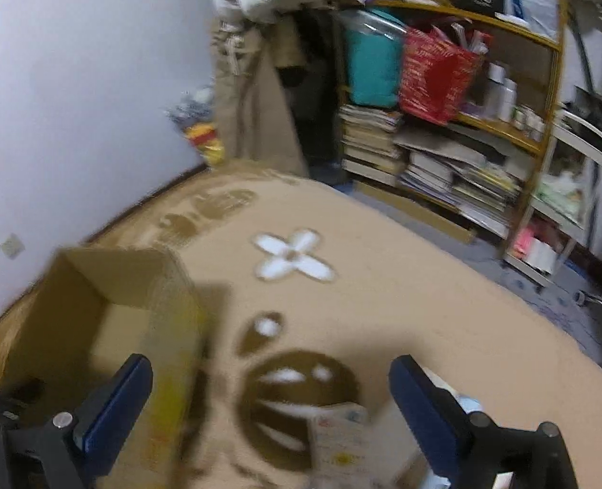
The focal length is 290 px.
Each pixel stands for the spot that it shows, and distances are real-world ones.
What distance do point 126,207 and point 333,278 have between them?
3.734 ft

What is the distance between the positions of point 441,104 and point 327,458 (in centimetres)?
81.9

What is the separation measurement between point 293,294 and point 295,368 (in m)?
0.08

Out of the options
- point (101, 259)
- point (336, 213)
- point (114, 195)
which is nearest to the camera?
point (101, 259)

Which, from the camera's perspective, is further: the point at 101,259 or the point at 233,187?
the point at 233,187

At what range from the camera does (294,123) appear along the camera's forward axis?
106.6cm

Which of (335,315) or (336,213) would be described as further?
(336,213)

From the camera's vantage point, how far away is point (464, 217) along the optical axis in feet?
3.07

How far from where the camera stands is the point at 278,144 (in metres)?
1.09

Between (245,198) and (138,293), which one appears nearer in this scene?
(138,293)

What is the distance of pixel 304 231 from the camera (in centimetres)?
38.7

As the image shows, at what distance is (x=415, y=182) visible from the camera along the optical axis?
975mm

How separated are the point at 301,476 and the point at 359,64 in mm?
946

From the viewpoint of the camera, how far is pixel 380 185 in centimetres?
108.7

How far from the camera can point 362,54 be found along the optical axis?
72.2 cm

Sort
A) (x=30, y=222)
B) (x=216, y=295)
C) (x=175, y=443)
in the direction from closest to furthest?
(x=175, y=443)
(x=216, y=295)
(x=30, y=222)

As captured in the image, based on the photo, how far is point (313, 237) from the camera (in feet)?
1.24

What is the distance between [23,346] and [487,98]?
3.672ft

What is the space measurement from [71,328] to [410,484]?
368 millimetres

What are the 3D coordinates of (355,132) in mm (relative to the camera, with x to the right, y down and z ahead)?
(195, -396, 975)

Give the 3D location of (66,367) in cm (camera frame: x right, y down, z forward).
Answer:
(-24.9, 12.6, 21.9)

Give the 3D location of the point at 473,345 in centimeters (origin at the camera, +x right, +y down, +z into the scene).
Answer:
(18.6, 10.0, 26.0)

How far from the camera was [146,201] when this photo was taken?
1180 millimetres
